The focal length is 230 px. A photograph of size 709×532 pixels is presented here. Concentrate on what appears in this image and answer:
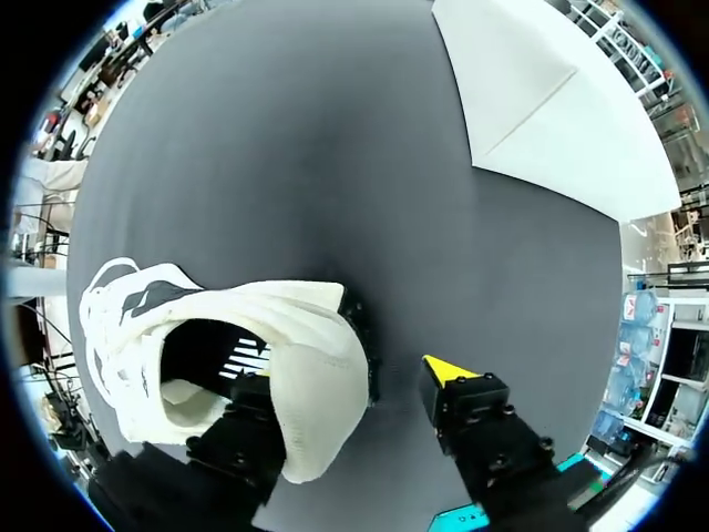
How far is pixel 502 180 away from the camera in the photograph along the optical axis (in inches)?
7.17

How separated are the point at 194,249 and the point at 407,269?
18.1cm

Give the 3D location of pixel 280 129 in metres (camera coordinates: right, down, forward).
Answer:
(-0.081, -0.129, 0.168)

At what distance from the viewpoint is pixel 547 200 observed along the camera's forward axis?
0.611 feet

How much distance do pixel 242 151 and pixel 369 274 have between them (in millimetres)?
159

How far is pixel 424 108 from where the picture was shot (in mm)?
179

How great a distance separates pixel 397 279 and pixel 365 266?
0.03m

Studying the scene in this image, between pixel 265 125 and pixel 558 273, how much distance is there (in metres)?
0.32

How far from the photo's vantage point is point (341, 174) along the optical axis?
0.560ft

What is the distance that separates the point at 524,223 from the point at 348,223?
0.16 m

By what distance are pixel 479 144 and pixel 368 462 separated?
0.985 ft

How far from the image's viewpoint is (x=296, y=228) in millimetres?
166

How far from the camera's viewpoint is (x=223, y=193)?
0.16 metres

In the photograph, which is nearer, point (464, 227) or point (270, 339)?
point (270, 339)

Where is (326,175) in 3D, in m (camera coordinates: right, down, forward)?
(-0.036, -0.076, 0.170)

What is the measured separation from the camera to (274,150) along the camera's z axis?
0.17 metres

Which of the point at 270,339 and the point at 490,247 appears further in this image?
the point at 490,247

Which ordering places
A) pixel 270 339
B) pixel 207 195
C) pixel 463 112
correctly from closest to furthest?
1. pixel 270 339
2. pixel 207 195
3. pixel 463 112

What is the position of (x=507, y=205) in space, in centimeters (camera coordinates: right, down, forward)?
(12.5, -6.2, 18.1)

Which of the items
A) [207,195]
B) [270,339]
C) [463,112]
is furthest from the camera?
[463,112]

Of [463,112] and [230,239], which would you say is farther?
[463,112]

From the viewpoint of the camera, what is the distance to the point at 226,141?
16.4cm

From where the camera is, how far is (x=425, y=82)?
182 millimetres
